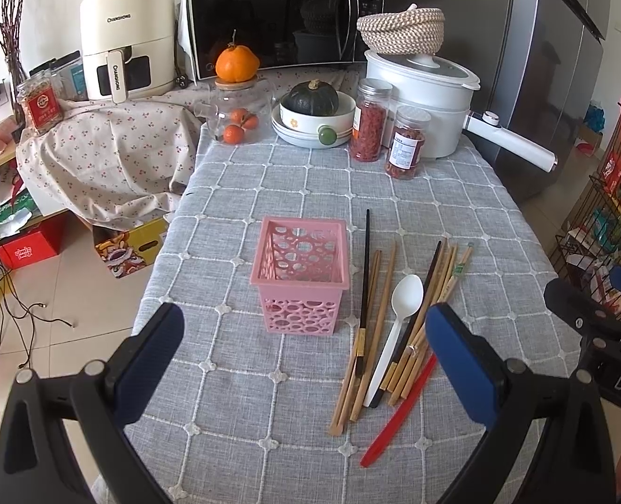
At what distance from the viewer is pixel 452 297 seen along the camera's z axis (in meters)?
0.32

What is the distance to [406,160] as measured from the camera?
0.44m

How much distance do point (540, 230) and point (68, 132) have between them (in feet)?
4.91

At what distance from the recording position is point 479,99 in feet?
1.80

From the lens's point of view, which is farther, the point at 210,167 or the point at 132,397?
the point at 210,167

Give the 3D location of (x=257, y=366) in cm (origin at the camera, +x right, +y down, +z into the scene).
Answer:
(-5.2, 11.4, 26.8)

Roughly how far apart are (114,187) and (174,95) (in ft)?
0.83

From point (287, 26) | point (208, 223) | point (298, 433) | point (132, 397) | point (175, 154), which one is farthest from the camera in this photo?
point (175, 154)

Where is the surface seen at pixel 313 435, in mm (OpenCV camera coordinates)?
(3, 168, 224)

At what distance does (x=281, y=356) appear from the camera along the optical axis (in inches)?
10.89

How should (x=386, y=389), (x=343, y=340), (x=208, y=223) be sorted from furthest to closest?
(x=208, y=223), (x=343, y=340), (x=386, y=389)

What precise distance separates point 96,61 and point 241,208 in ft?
1.60

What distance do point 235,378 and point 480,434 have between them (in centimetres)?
25.5

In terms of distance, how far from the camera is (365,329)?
28.7 cm

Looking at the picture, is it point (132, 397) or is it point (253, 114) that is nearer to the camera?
point (132, 397)

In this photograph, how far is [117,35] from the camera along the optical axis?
1.184ft

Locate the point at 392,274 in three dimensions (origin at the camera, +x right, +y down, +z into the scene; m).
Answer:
(0.100, 0.029, 0.342)

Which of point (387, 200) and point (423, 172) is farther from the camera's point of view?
point (423, 172)

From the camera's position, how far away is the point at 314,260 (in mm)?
300

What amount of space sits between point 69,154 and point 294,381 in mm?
648

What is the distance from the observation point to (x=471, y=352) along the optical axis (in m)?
0.08

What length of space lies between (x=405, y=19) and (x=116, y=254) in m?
0.81

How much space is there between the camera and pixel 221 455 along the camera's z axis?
0.20m
